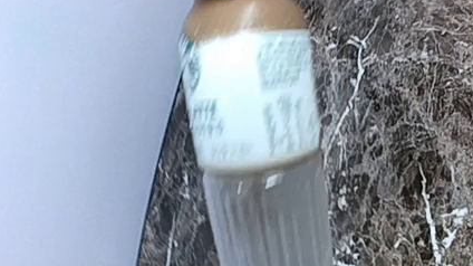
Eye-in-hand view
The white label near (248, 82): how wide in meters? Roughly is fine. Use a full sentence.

Measured across, the white label near (248, 82) comes to 0.05 meters.

